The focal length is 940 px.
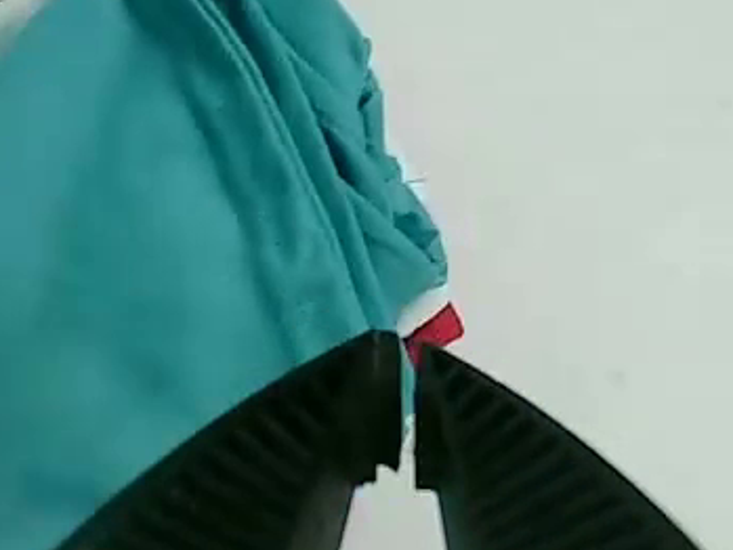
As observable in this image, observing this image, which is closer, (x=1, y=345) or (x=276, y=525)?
(x=276, y=525)

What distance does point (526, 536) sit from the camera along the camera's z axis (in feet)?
0.306

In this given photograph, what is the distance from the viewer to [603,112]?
32.2 cm

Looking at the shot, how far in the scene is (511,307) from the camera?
308 millimetres

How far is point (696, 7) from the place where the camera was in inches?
13.05

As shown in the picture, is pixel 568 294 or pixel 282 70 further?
pixel 568 294

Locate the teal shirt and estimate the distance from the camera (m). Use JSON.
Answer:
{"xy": [34, 294], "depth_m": 0.235}

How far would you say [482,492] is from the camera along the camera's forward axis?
100mm

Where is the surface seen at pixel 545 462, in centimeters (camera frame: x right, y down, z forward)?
(2.0, 2.1, 10.4)

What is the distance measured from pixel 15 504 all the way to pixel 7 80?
0.332ft

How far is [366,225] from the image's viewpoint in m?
0.238

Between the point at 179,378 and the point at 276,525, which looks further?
the point at 179,378

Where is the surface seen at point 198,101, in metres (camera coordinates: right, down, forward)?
(-0.042, -0.044, 0.241)

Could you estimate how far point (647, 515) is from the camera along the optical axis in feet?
0.307

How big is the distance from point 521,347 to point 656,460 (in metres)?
0.057

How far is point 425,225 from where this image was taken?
0.252m

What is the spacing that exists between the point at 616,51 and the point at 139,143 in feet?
0.570

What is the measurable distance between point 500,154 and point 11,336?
0.533ft
